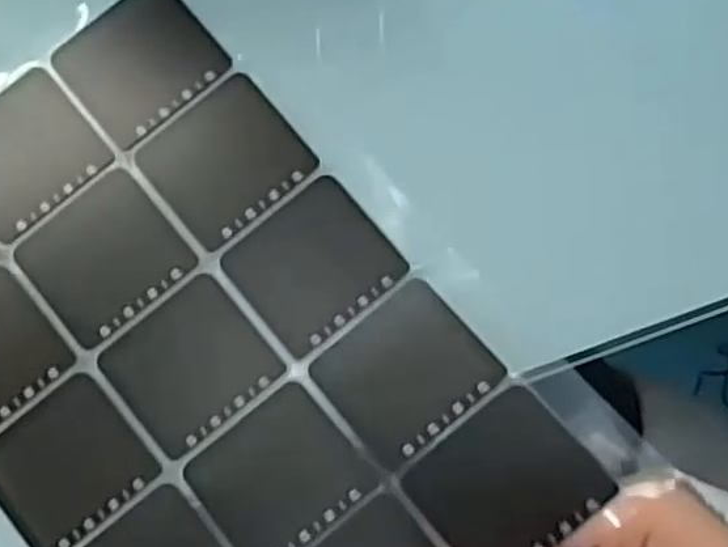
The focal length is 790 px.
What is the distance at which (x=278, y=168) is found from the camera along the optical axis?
0.995 feet

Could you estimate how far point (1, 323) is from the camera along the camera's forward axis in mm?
287

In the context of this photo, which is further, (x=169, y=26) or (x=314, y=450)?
(x=169, y=26)

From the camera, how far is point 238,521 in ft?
0.890

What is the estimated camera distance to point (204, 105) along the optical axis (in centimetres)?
30.7

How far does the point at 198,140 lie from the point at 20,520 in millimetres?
158

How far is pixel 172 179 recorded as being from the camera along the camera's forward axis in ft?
0.988

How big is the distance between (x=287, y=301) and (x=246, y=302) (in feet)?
0.050

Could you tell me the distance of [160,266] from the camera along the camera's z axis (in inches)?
11.58

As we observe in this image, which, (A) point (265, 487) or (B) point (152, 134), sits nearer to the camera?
(A) point (265, 487)

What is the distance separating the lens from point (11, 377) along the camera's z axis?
0.283 meters

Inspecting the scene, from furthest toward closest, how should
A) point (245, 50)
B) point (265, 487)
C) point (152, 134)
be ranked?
1. point (245, 50)
2. point (152, 134)
3. point (265, 487)

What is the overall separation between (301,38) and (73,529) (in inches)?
13.05

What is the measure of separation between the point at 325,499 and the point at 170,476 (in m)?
0.057

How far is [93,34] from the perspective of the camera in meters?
0.314

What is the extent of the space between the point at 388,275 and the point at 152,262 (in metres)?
0.089

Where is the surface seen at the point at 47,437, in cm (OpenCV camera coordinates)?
(-11.9, 6.1, 28.0)

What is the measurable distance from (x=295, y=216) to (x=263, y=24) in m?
0.238

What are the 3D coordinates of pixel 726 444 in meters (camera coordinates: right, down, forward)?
(0.216, 0.104, 0.484)

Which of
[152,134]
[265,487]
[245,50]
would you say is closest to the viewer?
[265,487]

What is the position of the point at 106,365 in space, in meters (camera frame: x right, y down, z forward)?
(-0.097, 0.034, 0.286)

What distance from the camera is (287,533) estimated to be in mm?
269
